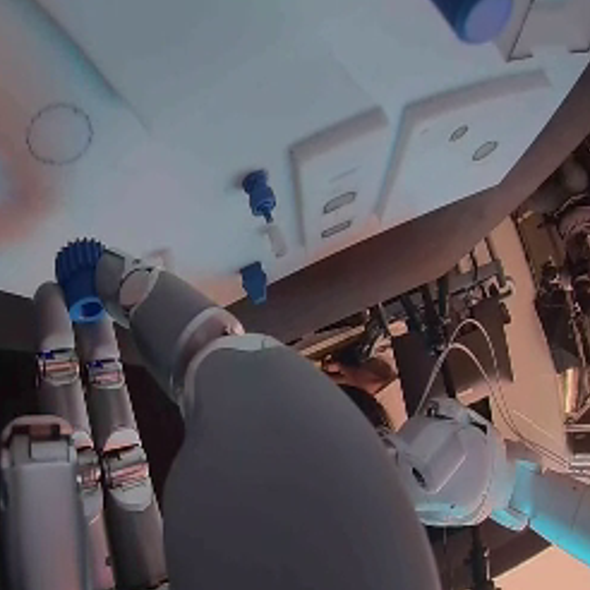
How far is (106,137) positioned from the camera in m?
0.103

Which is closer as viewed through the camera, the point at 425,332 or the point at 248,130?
the point at 248,130

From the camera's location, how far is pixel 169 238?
0.180 meters

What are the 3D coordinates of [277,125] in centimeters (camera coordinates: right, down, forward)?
(-0.5, -6.1, 14.6)

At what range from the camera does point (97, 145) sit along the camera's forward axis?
0.337ft

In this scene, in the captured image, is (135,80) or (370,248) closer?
(135,80)

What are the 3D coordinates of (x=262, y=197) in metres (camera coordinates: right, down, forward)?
(-0.015, -0.040, 0.167)

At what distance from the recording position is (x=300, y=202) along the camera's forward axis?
20.3 centimetres

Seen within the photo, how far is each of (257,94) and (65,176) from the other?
7.9 cm

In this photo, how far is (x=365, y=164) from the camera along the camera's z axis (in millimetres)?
192

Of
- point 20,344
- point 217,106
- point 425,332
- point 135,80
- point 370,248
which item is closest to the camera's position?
point 135,80

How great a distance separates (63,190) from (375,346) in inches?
59.97

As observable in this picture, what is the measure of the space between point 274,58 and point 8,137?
0.307 feet

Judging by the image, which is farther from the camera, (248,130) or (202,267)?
(202,267)

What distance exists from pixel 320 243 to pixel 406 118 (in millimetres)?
116

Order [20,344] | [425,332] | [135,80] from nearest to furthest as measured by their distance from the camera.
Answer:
[135,80] < [20,344] < [425,332]

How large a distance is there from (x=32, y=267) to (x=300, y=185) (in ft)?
0.491

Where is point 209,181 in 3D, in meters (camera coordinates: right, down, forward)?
(-0.039, -0.046, 0.157)

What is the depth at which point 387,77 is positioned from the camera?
0.147 m

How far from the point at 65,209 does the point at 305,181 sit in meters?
0.122

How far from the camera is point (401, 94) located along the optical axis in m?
0.161

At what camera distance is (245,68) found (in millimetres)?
110

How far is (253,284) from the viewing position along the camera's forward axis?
26.5cm
